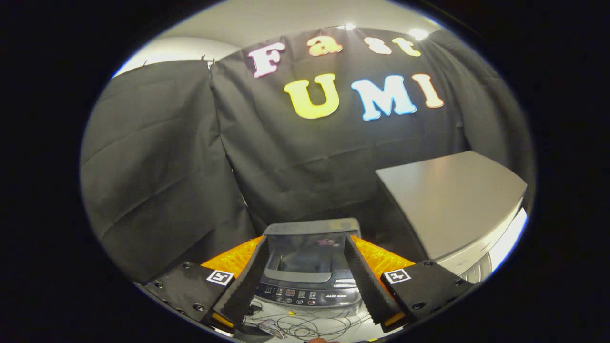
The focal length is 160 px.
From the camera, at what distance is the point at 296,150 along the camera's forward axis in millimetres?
927

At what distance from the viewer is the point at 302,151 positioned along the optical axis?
0.928m

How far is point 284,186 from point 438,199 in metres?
0.845

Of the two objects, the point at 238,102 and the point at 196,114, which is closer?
the point at 196,114

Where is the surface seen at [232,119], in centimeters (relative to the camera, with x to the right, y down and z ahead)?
(-46.9, -41.3, 81.2)

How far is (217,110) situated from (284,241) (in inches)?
37.06

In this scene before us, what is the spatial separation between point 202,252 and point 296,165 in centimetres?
82.6

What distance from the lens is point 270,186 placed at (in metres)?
0.950

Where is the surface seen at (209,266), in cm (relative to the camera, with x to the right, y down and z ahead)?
(-6.9, 7.1, 7.4)

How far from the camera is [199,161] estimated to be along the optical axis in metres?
0.696

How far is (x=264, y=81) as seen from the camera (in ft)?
2.586

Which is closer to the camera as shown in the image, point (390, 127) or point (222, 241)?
point (222, 241)

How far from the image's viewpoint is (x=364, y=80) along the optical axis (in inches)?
28.79

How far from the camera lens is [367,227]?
1.011 m

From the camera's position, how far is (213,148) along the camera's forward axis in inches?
30.52

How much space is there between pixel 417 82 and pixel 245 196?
1.449 meters

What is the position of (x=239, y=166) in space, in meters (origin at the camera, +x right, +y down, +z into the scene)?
(-0.420, -0.083, 0.872)

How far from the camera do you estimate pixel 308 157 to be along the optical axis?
93.5 cm

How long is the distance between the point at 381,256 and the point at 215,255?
930 millimetres

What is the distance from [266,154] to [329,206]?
1.793ft

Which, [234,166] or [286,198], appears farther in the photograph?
[286,198]
